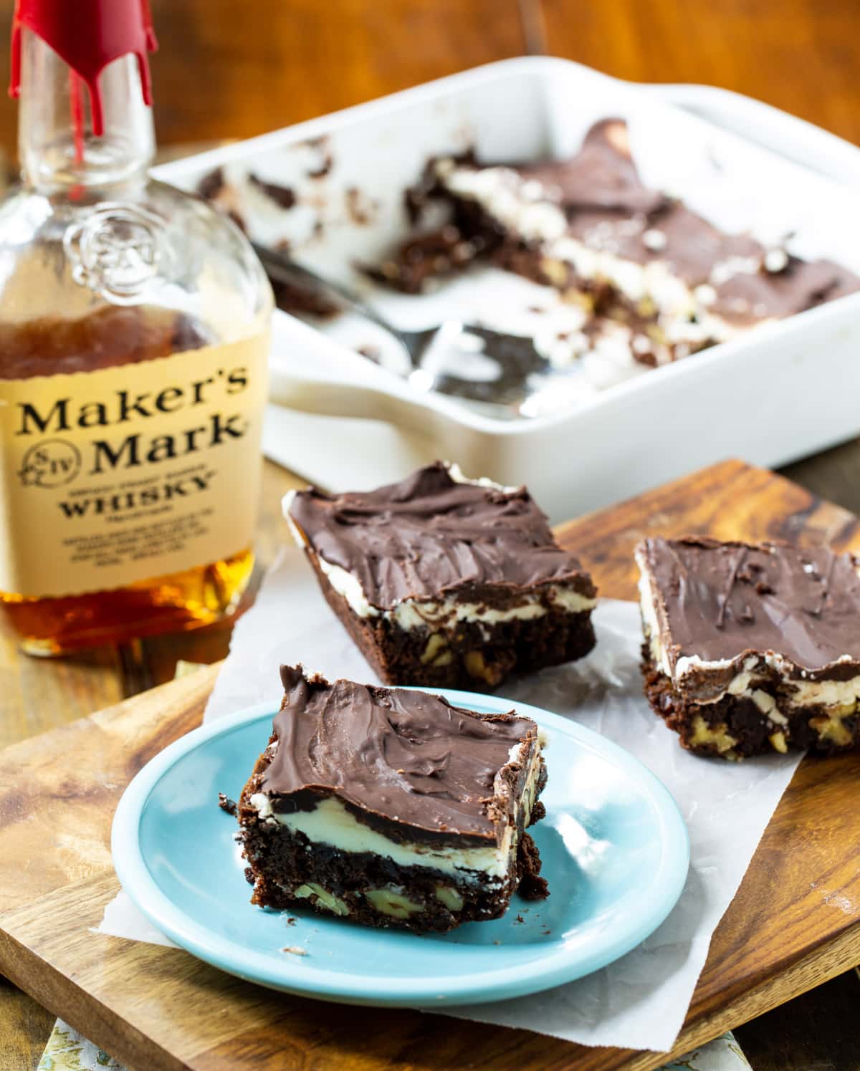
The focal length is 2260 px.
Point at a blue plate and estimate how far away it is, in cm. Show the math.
Pixel: (391, 968)
Edges: (117, 870), (682, 882)
Size in pixels = sqrt((682 - 117)**2 + (882 - 870)**2) = 565 px
Actual size ~ 16.1 cm
Distance from the camera = focal length * actual size / size in pixels = 2260 * 16.1 / 565 = 64.4 cm
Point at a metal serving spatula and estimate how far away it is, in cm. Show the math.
Pixel: (438, 346)
Edges: (254, 250), (530, 391)
Size in pixels = sqrt((530 - 254)**2 + (391 - 250)**2) = 310 px
Actual size ~ 13.0 cm
Distance from the camera = focal length * actual size / size in pixels = 2260 * 13.0 / 310 = 94.8 cm
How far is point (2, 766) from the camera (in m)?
0.712
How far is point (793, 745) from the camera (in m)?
0.718
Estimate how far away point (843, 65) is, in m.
1.315
